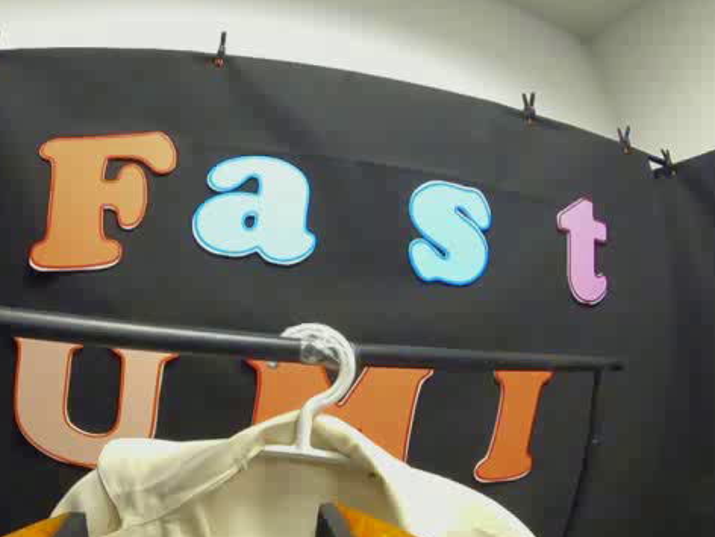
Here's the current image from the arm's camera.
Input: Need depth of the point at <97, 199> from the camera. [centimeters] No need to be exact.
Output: 77 cm.
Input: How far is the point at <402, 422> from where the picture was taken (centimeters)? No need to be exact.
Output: 78 cm.
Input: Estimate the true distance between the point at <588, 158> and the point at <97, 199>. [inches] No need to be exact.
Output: 49 in.
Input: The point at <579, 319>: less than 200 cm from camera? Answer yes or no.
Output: Yes.
